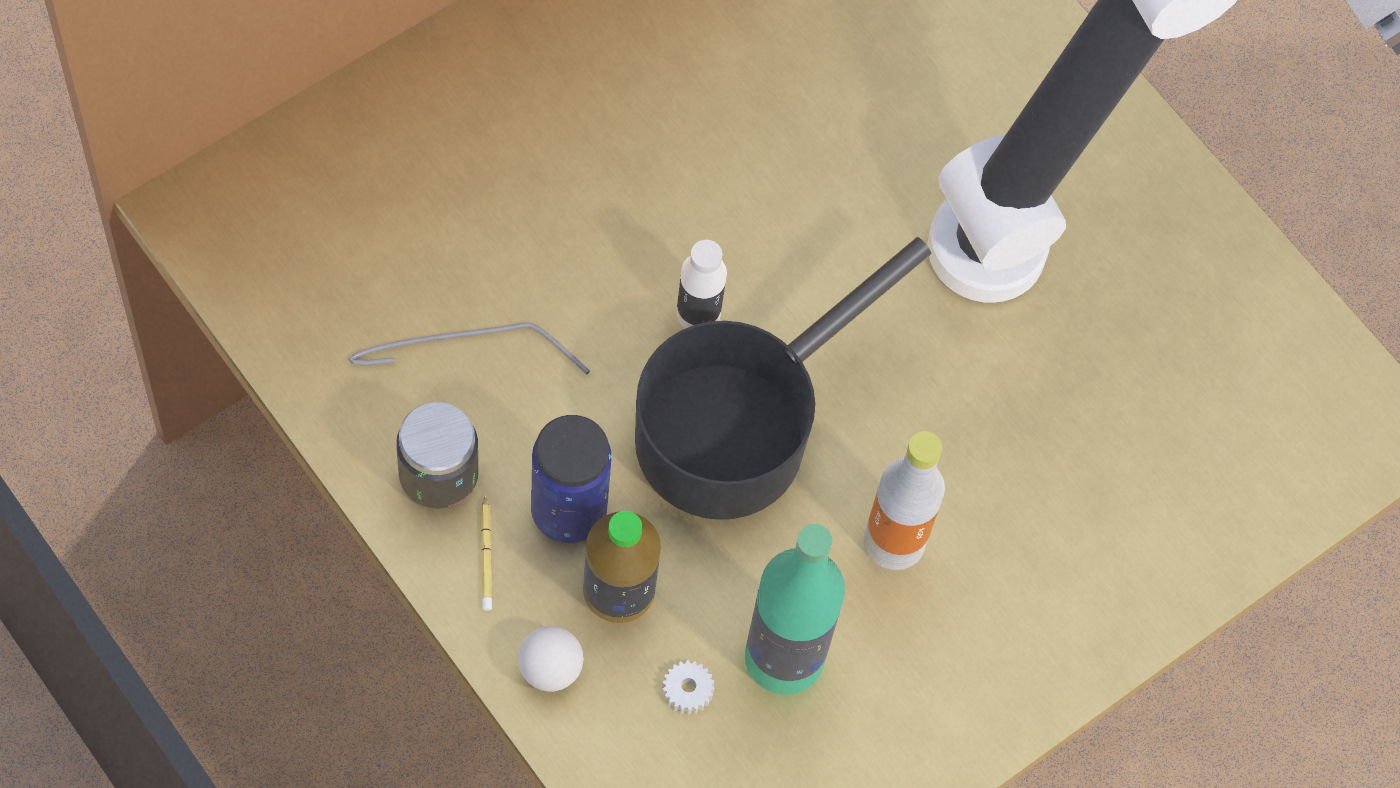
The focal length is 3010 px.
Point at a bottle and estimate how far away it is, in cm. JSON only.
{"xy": [795, 614], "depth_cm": 265.7}
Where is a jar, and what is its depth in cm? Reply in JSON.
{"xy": [570, 478], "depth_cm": 274.9}
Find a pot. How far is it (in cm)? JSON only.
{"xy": [739, 405], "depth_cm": 295.1}
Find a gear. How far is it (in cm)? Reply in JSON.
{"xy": [683, 697], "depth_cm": 281.5}
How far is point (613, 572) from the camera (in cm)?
275.0
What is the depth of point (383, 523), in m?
2.88
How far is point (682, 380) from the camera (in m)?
2.96
